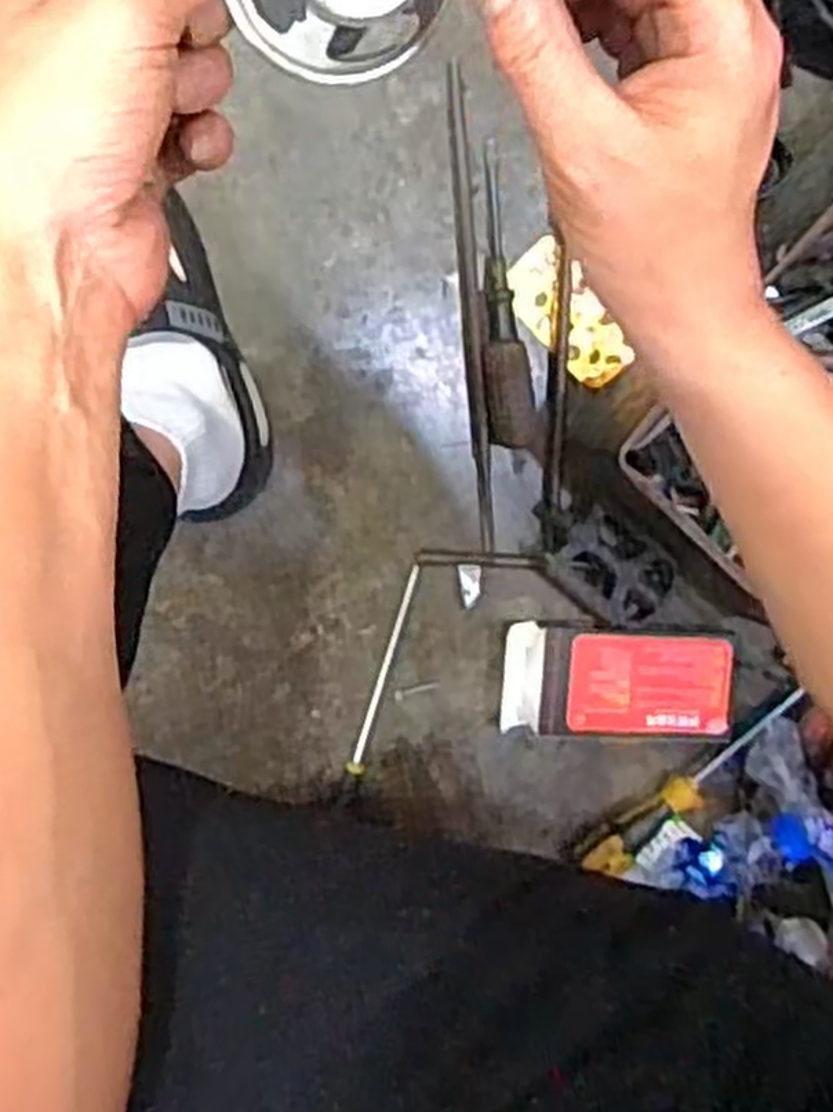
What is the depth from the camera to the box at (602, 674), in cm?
81.7
